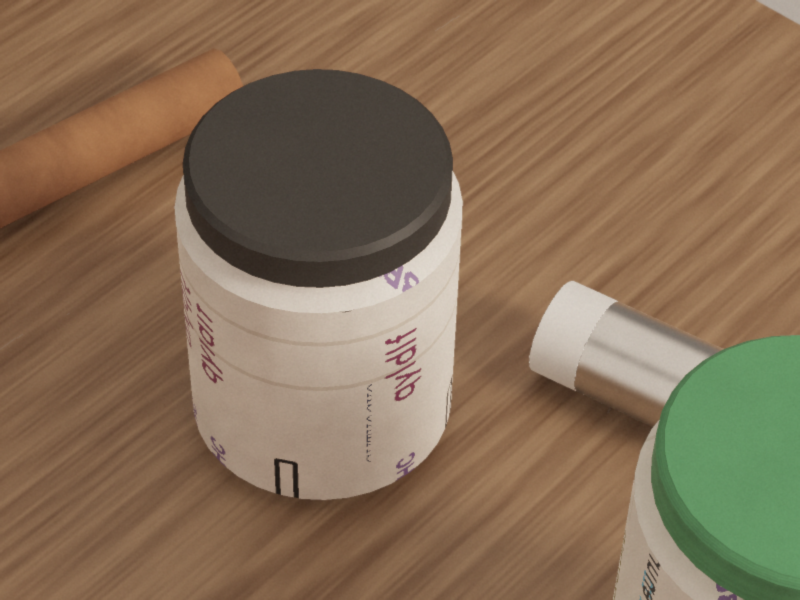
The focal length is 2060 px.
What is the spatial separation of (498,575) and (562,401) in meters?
0.073

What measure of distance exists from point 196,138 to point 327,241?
56 mm

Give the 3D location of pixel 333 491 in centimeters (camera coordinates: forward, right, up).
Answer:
(65.0, -2.1, -6.1)

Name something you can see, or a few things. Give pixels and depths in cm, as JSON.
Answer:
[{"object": "jar", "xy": [319, 281], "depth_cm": 57.9}]

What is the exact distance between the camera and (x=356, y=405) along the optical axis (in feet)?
2.032

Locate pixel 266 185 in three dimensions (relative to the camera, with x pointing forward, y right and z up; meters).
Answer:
(0.589, -0.038, 0.033)

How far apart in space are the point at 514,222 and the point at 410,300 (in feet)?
0.506

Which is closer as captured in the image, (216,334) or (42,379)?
(216,334)

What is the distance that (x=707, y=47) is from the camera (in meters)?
0.806

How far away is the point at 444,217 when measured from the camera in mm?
597

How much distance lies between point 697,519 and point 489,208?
27.1 cm

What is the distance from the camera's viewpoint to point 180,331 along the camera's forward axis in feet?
2.315

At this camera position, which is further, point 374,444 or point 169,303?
point 169,303

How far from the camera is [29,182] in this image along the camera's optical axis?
0.723 meters

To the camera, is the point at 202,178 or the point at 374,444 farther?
the point at 374,444

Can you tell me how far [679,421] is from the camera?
51.2 cm

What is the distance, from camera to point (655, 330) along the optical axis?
2.188ft

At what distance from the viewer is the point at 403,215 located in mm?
583
